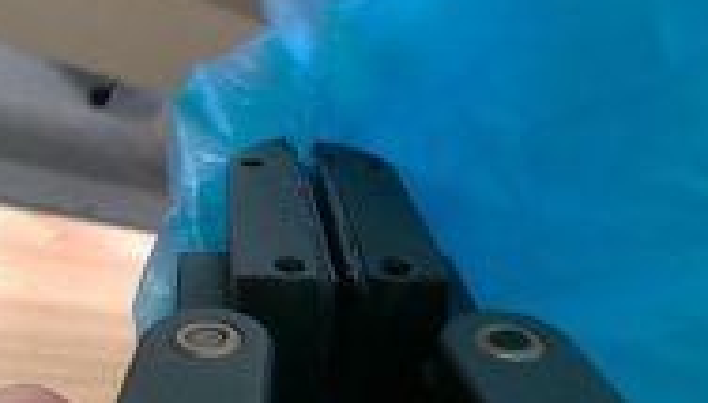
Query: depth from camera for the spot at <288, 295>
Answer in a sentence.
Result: Judging by eye, the spot at <288, 295> is 8.3 centimeters from the camera.
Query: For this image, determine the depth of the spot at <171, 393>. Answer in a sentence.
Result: The camera is separated from the spot at <171, 393> by 6.4 centimeters.
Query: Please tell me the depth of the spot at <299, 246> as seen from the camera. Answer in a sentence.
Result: The distance from the camera to the spot at <299, 246> is 8.8 centimeters.
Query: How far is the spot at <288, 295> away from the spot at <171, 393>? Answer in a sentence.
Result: Measured point to point, the spot at <288, 295> and the spot at <171, 393> are 2.1 centimeters apart.
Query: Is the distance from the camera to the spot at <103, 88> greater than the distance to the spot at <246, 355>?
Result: Yes
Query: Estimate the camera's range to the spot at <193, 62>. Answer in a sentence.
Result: Measured from the camera, the spot at <193, 62> is 183.2 centimeters away.
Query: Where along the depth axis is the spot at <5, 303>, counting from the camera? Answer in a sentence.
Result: Along the camera's viewing axis, the spot at <5, 303> is 38.8 centimeters out.
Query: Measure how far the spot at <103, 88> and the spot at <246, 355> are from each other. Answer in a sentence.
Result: The Euclidean distance from the spot at <103, 88> to the spot at <246, 355> measures 266.7 centimeters.
